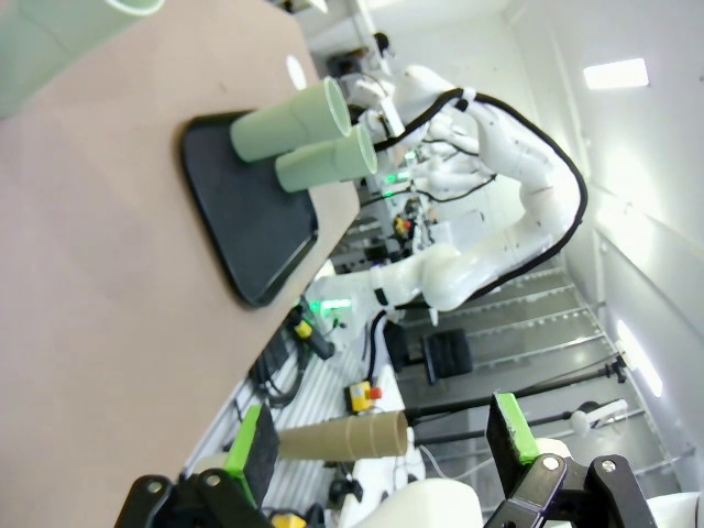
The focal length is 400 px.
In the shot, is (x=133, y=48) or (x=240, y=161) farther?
(x=240, y=161)

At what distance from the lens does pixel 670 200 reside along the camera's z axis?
2.44 metres

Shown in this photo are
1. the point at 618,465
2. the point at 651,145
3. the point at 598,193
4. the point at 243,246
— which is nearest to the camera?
the point at 618,465

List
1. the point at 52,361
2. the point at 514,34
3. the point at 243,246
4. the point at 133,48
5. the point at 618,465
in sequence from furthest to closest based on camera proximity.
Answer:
1. the point at 514,34
2. the point at 243,246
3. the point at 133,48
4. the point at 52,361
5. the point at 618,465

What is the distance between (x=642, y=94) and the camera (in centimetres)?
239.4

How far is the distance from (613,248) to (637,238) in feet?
1.90

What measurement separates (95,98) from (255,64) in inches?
16.98

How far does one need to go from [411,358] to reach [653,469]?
8.094ft

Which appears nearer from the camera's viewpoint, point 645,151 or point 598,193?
point 645,151

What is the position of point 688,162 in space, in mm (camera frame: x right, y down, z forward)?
(2428, -779, 2074)

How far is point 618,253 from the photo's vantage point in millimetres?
3543

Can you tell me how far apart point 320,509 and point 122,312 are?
26.94 inches

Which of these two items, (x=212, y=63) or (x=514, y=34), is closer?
(x=212, y=63)

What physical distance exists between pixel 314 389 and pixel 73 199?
0.77 metres

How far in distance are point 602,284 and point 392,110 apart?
14.674 ft

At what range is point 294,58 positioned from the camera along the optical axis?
888mm

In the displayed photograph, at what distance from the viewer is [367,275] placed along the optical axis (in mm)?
1056

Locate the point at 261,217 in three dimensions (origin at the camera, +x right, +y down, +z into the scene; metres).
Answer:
(-0.136, -0.080, 0.589)

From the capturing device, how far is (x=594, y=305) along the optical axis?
4.28 metres

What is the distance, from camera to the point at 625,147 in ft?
9.63

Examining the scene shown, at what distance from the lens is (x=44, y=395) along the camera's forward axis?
0.709ft

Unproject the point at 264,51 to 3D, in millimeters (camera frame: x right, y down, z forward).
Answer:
(-179, -450, 726)

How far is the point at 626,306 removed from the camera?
3.52m
